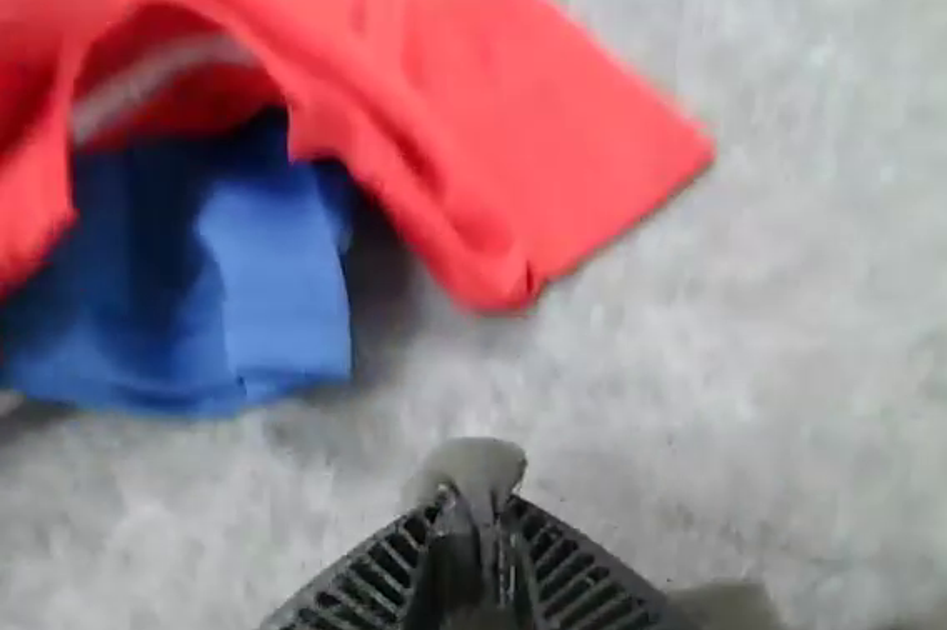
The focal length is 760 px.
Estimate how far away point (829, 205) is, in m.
0.24
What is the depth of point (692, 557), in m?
0.19
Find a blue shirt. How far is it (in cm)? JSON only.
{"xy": [185, 279], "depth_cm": 19.7}
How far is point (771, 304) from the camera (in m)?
0.23
